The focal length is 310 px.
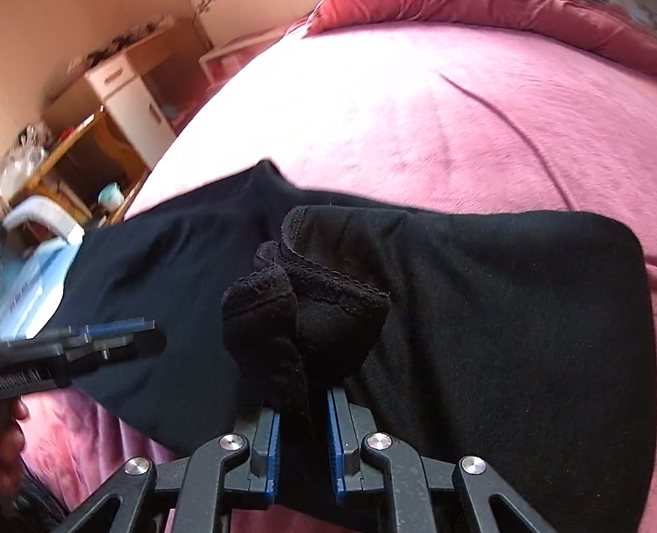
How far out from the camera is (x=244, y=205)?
0.934 ft

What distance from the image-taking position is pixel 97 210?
115.1 centimetres

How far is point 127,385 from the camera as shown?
0.644 feet

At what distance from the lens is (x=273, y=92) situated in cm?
50.4

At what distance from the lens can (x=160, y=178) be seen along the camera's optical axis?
0.42 m

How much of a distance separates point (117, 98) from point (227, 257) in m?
1.45

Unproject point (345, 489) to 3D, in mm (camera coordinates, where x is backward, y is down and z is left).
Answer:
(-61, 54, -5)

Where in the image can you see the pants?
[304, 310]

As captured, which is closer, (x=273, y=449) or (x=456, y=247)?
(x=273, y=449)

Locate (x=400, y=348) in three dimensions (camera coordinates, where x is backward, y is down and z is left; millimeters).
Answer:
(-168, 46, -41)

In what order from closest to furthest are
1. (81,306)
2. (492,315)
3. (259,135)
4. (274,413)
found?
(274,413) < (492,315) < (81,306) < (259,135)

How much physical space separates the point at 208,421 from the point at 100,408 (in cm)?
12.4

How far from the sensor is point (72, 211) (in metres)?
1.01

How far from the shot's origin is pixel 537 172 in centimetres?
24.3

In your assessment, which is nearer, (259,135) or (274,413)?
(274,413)

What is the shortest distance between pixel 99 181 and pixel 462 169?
163.2cm

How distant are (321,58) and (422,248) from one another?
0.61 meters

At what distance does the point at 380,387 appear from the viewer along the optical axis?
0.508 feet
